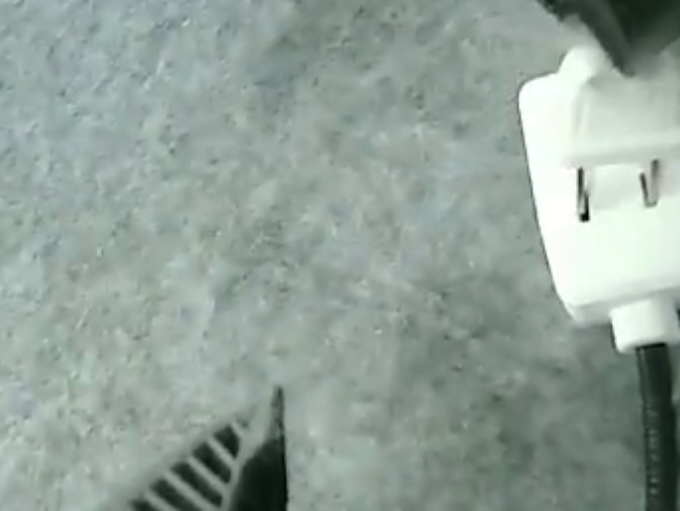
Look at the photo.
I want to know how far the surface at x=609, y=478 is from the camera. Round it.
The camera is 16 centimeters from the surface at x=609, y=478.
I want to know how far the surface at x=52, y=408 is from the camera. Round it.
The camera is 23 centimeters from the surface at x=52, y=408.
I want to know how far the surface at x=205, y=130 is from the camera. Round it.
The camera is 24 centimeters from the surface at x=205, y=130.
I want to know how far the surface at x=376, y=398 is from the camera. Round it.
The camera is 19 centimeters from the surface at x=376, y=398.
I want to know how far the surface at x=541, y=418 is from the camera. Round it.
The camera is 17 centimeters from the surface at x=541, y=418.
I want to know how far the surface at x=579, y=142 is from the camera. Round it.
The camera is 15 centimeters from the surface at x=579, y=142.
